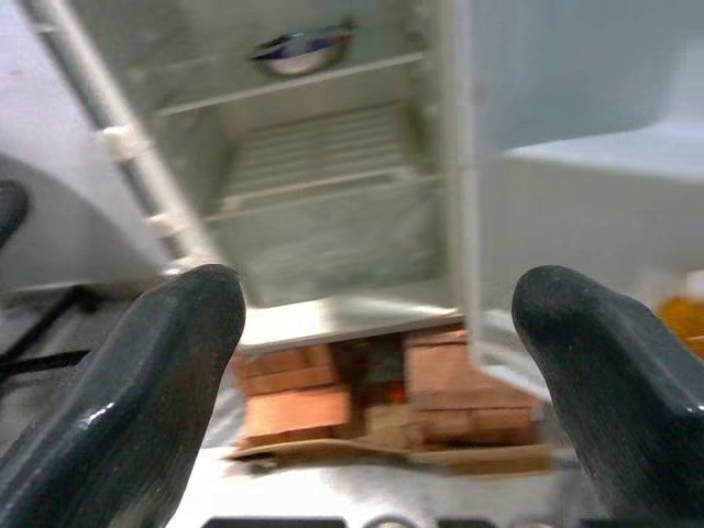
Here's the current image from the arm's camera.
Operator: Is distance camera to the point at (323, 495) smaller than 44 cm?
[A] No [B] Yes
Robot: [A]
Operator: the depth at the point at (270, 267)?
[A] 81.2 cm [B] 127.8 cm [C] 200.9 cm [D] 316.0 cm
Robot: [A]
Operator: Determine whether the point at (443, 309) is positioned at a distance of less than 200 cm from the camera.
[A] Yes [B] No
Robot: [A]
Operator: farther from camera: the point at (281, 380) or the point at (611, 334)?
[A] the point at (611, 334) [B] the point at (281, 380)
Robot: [B]
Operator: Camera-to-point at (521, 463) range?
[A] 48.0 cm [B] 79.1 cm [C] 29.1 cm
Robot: [B]
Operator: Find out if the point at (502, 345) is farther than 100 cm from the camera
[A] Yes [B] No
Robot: [B]
